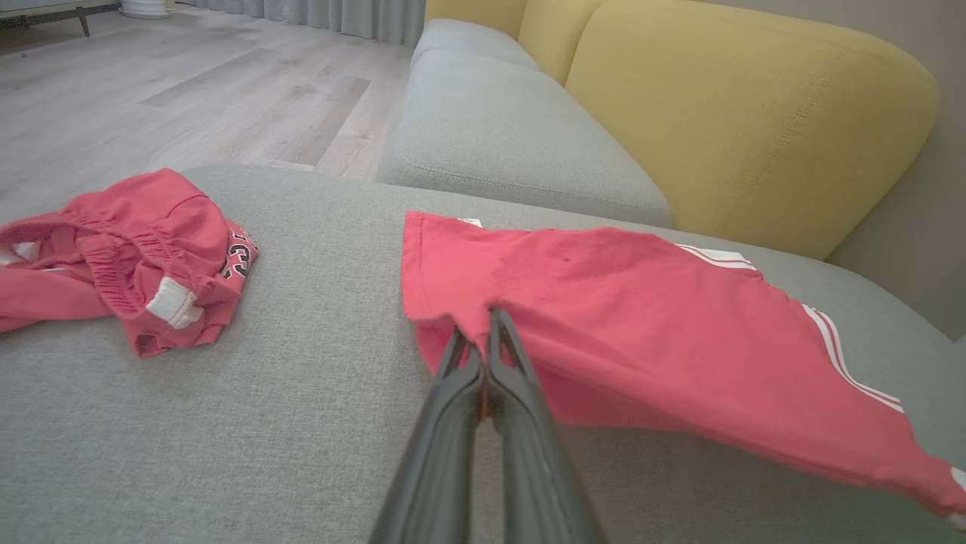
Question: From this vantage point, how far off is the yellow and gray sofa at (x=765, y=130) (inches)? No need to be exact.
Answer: About 23 inches

